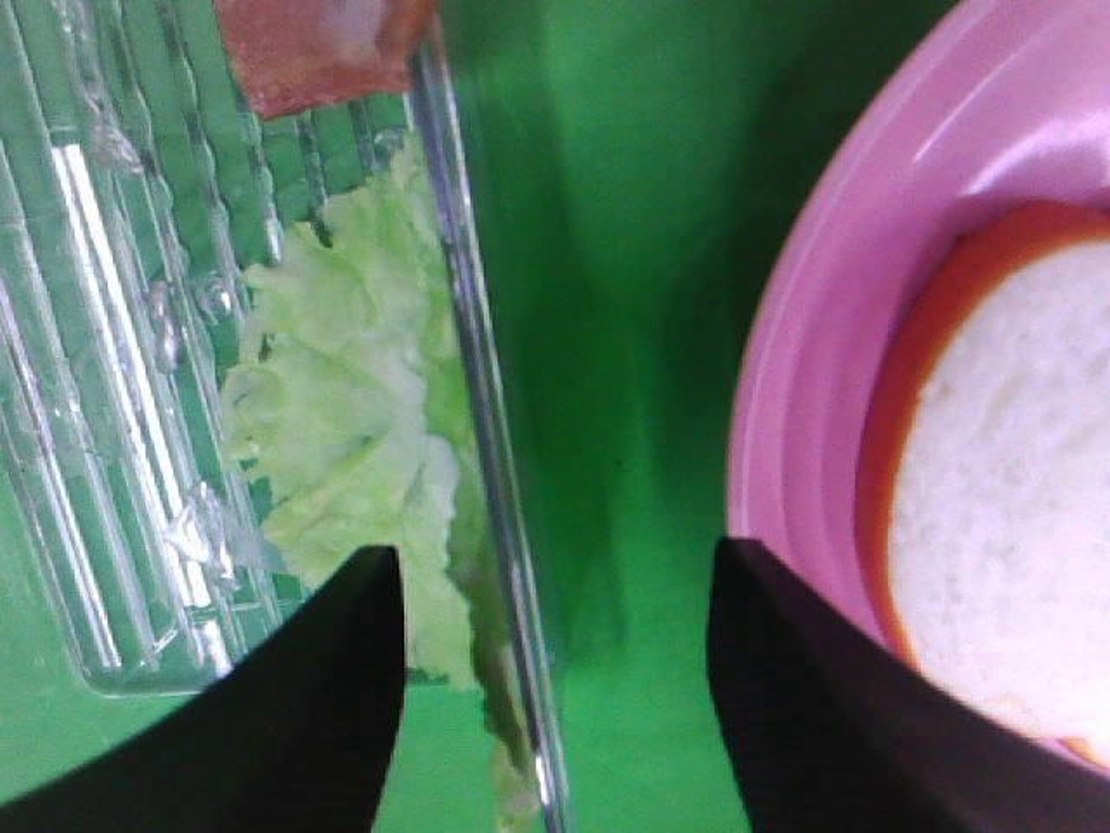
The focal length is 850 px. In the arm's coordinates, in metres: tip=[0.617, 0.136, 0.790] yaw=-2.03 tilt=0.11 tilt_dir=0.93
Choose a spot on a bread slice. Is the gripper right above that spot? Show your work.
Bread slice: pixel (984, 455)
Spot straight below the gripper: (578, 440)
Error right in the image: about 0.068 m
Error up in the image: about 0.013 m
Image right, in the arm's axes = (cos(yaw), sin(yaw)) = (cos(-2.03), sin(-2.03)) = (-0.443, -0.896)
Image up, in the arm's axes = (-sin(yaw), cos(yaw)) = (0.896, -0.443)
Move = error right * image right + error up * image up = 0.068 * (-0.443, -0.896) + 0.013 * (0.896, -0.443) = (-0.018, -0.067) m
Target = tip + move = (0.617, 0.136) + (-0.018, -0.067) = (0.599, 0.069) m
Length of the move = sqrt((-0.018)^2 + (-0.067)^2) = 0.069 m
Lined up (within 0.02 m)? 0.069 >= 0.02, so no
